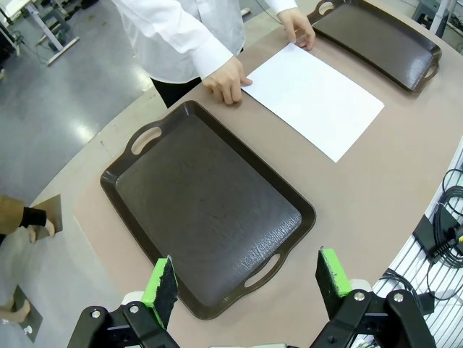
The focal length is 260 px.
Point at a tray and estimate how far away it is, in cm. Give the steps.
Pixel: (197, 199)
Opposite edges: (151, 261), (252, 152)
Size in pixels = √((252 - 151)² + (261 - 152)²) = 149 px
True size ≈ 29.1 cm
Depth = focal length · true size / size in pixels = 260 · 29.1 / 149 = 50.8 cm
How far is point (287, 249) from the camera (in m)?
0.446
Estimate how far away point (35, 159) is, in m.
1.789
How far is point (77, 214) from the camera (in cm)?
55.5
